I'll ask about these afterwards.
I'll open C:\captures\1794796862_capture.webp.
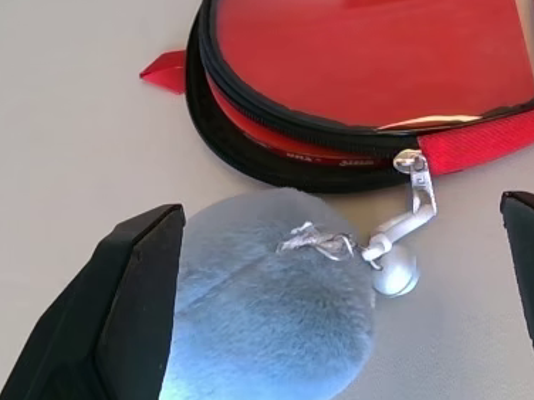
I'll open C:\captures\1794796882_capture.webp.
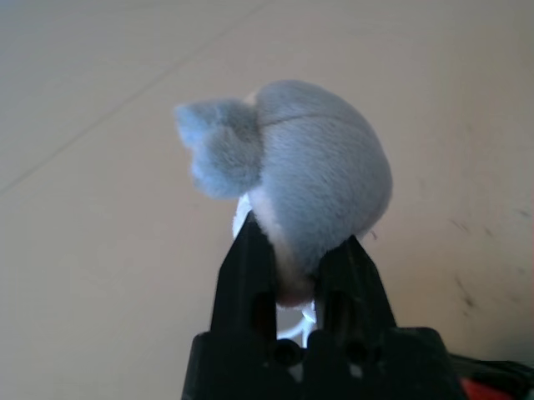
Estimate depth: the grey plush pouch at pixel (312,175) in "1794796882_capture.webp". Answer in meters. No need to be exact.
about 0.09 meters

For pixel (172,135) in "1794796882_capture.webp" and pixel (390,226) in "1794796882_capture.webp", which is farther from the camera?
pixel (172,135) in "1794796882_capture.webp"

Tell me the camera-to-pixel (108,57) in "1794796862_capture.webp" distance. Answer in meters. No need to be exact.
about 0.30 meters

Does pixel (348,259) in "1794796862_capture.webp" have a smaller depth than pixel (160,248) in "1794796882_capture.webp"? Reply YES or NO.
YES

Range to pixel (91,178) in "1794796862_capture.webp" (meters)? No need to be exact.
about 0.27 meters

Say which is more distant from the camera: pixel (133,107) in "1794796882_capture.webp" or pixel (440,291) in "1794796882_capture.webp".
pixel (133,107) in "1794796882_capture.webp"

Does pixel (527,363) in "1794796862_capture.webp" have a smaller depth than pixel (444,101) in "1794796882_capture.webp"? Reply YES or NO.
YES

